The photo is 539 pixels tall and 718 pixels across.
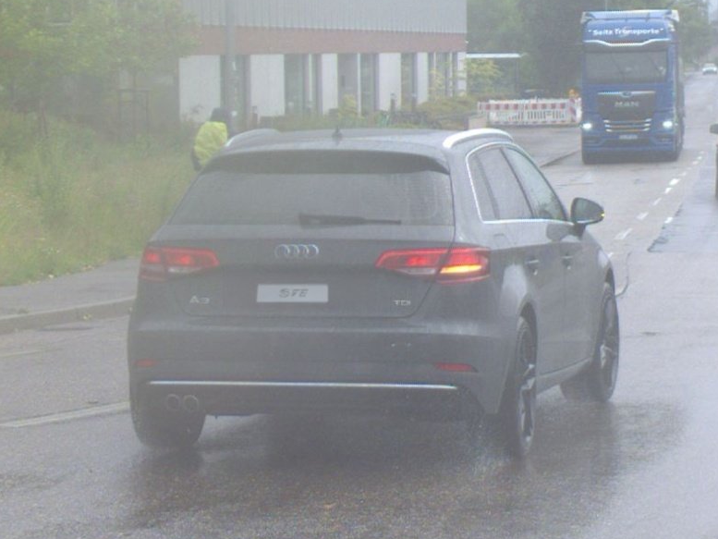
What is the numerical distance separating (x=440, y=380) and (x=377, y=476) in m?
0.47

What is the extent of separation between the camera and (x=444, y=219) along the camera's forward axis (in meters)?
13.0

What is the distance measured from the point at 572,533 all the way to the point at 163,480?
1.69m

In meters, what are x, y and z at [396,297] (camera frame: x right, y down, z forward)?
(0.16, 0.11, 13.02)

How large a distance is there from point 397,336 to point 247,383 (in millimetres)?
660

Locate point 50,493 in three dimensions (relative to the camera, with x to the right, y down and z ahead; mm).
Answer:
(-1251, 902, 12862)

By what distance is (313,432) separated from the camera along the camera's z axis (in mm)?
12949

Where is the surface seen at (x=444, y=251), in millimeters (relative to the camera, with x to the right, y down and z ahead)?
(350, -76, 13075)

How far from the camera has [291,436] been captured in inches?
513

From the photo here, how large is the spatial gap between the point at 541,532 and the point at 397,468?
199 cm

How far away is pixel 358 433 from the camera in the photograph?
1310 cm

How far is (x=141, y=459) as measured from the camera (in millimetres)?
13277

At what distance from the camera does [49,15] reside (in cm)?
6652

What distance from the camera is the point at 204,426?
13.1 m

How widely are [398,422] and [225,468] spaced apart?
2.51ft

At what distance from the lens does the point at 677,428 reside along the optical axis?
8.81 m

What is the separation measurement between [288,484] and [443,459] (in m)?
0.65

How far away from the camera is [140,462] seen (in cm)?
1312
